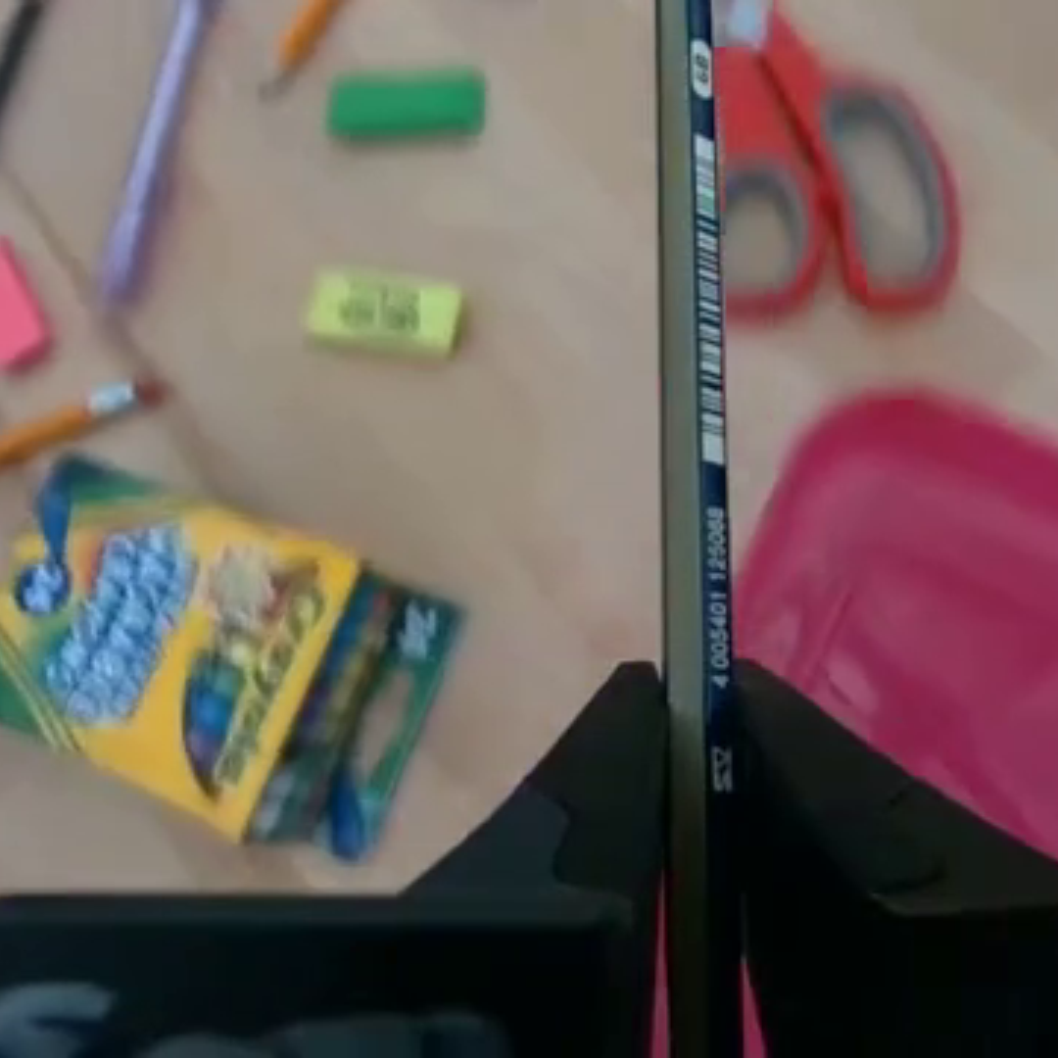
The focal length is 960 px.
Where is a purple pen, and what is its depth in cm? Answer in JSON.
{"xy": [124, 254], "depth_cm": 29.4}
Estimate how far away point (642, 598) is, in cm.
24.8
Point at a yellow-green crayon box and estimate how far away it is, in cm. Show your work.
Position in the image: (157, 621)
Edges: (94, 761), (218, 507)
Span in the image = √((218 − 94)² + (761 − 507)²) = 283 px
Real span ≈ 6.9 cm
Distance from the camera = focal length × real span ÷ span in the image = 960 × 6.9 ÷ 283 = 23.4 cm
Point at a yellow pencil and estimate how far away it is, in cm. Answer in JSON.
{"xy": [119, 398], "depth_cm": 28.3}
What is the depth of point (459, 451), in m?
0.266
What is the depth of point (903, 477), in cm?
22.3
